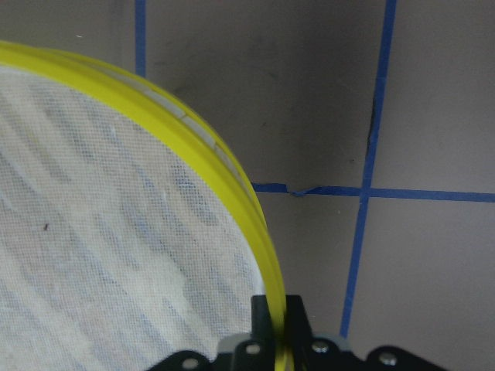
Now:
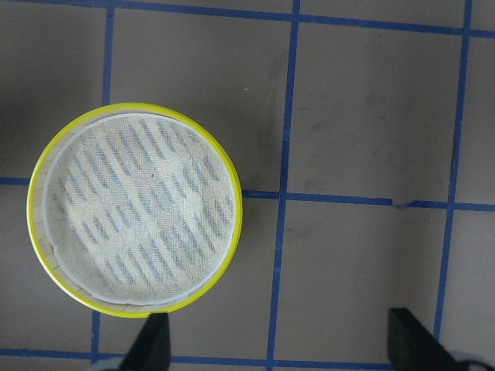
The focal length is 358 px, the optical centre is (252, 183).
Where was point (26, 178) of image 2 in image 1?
out of view
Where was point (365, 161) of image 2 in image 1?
[250, 135]
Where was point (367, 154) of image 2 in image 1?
[253, 126]
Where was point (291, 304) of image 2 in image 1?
hidden
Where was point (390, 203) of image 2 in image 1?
[285, 190]
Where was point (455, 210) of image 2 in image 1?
[370, 198]
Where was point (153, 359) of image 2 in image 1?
on the gripper
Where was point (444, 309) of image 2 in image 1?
[353, 315]
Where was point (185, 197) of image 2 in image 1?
out of view
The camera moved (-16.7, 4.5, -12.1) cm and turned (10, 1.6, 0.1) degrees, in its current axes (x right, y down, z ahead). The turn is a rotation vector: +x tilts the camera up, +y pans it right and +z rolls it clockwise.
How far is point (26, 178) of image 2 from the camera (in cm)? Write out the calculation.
Match in image 1: out of view, so can't triangulate
Depth by eye ≈ 47.3 cm
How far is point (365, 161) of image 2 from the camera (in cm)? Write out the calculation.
Match in image 1: (250, 135)
Lens distortion: small
Corrected for the turn = (250, 135) rotated by (-10, -1.6, -0.1) degrees = (240, 198)
Parallax in x = 240 - 365 = -125 px
Pixels from centre = 240 - 252 = -12 px
Depth = (focal length × move right - pixels from centre × move ahead) / parallax = (358 × (-16.7) - (-12) × (-12.1)) / (-125) = (-5978.6 - 145.2) / (-125) = -6123.8 / (-125) = 49.0 cm
